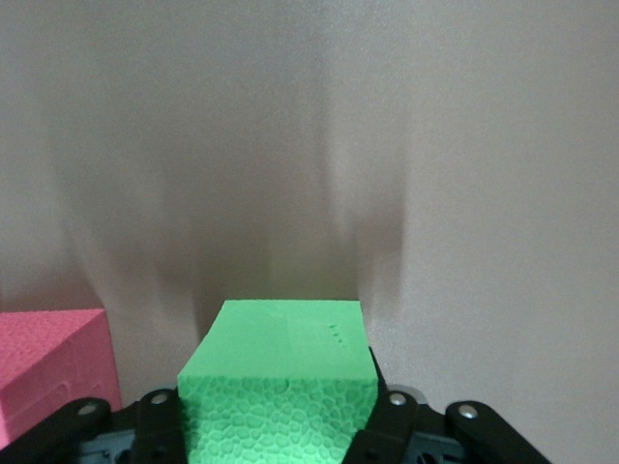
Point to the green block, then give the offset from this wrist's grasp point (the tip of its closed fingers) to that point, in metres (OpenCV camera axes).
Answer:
(280, 363), offset (0.001, -0.024, -0.052)

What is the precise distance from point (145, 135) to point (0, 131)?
5.7 cm

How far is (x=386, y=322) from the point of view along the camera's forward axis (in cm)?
16.8

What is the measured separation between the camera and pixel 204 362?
0.113 meters

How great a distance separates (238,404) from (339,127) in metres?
0.106

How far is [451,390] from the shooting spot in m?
0.176

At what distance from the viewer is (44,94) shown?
144mm

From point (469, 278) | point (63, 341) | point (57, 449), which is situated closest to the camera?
point (57, 449)

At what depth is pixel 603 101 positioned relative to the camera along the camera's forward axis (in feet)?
0.488

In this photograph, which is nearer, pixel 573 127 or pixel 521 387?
pixel 573 127

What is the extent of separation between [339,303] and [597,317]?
0.388ft

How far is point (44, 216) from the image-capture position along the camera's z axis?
15.5 cm

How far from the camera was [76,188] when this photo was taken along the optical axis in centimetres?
15.3

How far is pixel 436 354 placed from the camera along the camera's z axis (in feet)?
0.564

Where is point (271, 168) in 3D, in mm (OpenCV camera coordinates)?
(-17, -27, 152)

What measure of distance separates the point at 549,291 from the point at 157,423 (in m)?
0.163

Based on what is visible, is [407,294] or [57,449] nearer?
[57,449]

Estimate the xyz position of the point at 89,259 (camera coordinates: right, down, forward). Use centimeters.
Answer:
(-9.6, 1.0, 16.0)
